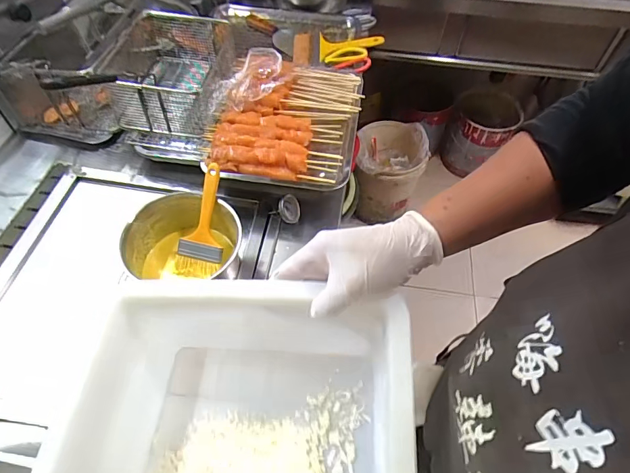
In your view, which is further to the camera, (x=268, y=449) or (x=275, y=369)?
(x=275, y=369)

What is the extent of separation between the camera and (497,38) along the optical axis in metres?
1.535

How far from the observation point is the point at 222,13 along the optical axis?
123.0 cm

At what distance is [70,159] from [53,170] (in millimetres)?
173

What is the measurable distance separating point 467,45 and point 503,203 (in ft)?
4.703

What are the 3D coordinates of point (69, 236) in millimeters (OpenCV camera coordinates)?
(-451, -1, 749)

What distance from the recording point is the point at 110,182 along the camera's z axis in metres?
0.840

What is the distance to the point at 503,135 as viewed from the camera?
2044 millimetres

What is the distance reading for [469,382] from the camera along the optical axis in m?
0.326

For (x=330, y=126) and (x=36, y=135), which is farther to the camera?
(x=36, y=135)

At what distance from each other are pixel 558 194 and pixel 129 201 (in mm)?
738

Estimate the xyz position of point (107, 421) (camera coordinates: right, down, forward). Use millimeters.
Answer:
(-262, 235, 514)

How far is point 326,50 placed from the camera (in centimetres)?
106.1

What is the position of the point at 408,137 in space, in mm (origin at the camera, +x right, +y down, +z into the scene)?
(426, -451, 1850)

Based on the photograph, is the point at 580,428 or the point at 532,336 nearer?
the point at 580,428

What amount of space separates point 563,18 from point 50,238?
65.71 inches

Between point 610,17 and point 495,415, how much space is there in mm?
1657

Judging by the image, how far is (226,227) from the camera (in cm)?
70.1

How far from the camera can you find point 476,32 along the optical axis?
154.0 cm

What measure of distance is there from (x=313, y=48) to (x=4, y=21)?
718 mm

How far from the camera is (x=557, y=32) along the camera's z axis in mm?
1486

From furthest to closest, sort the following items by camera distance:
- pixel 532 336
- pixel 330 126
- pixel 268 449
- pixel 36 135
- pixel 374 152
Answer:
pixel 374 152, pixel 36 135, pixel 330 126, pixel 268 449, pixel 532 336

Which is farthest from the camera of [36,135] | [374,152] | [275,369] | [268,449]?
[374,152]
